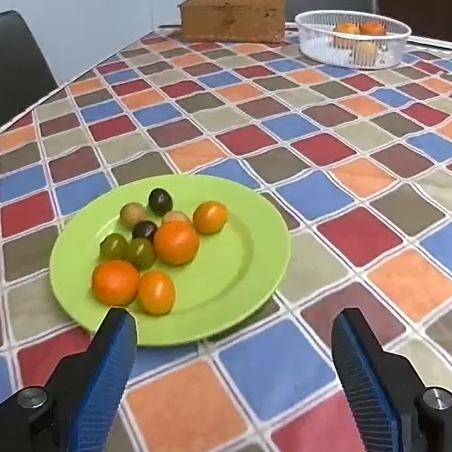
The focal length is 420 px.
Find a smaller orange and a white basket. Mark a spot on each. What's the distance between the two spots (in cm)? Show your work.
Smaller orange: pixel (157, 288), depth ≈ 32.0 cm
White basket: pixel (331, 48), depth ≈ 79.2 cm
Difference in the image plane ≈ 45.6 cm
Depth difference = 79.2 − 32.0 = 47.2 cm
Distance = √(difference in the image plane² + depth difference²) = √(45.6² + 47.2²) = 65.6 cm
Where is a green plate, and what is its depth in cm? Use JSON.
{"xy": [236, 269], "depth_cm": 36.8}
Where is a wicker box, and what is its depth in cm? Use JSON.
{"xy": [206, 17], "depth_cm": 95.6}
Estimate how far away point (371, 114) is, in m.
0.625
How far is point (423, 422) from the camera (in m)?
0.072
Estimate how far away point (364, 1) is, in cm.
117.6
